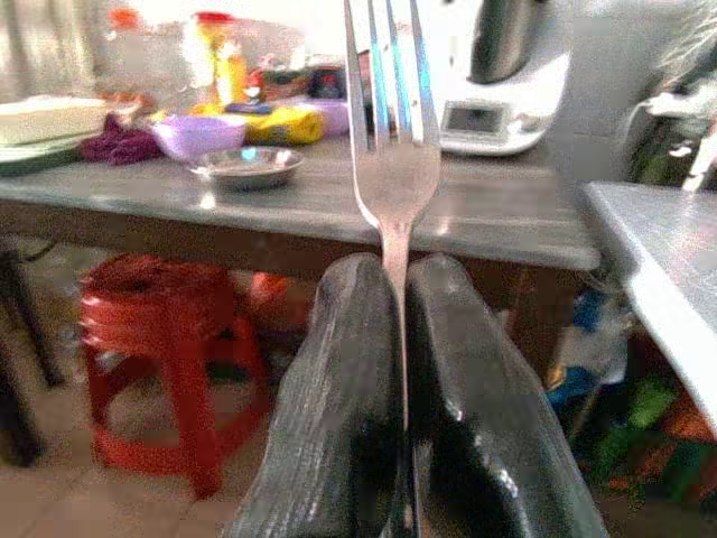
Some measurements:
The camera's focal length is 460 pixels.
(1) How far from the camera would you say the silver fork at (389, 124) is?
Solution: Roughly 0.123 metres.
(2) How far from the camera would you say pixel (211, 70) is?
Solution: Roughly 1.093 metres.
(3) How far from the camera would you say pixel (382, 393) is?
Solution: Roughly 0.060 metres.
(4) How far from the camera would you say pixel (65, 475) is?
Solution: Roughly 1.025 metres.
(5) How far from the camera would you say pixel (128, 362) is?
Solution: Roughly 1.063 metres.
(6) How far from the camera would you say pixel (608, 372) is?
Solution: Roughly 0.793 metres.
